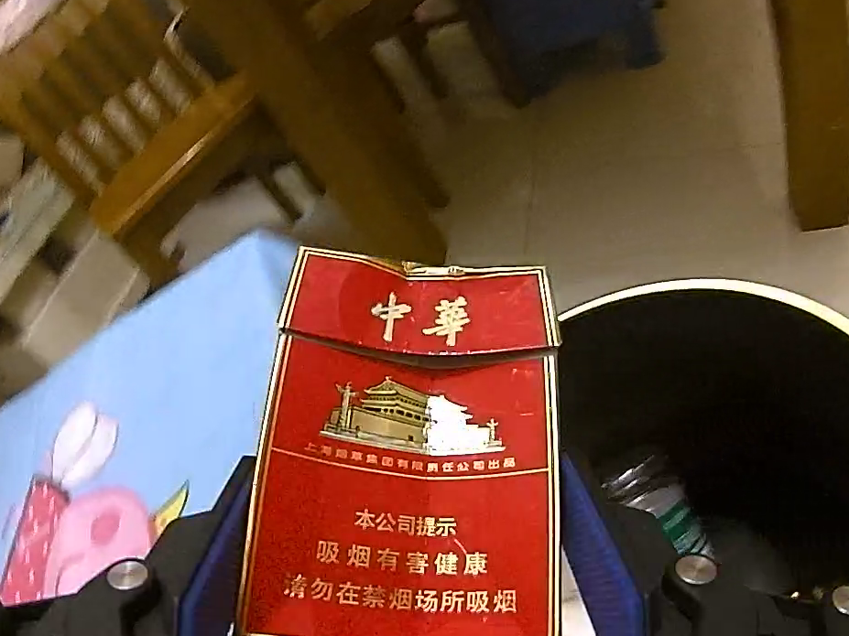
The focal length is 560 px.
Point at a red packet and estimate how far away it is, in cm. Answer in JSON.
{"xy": [401, 535], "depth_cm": 10.3}
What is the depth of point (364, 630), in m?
0.092
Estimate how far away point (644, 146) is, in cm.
102.0
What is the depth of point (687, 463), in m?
0.304
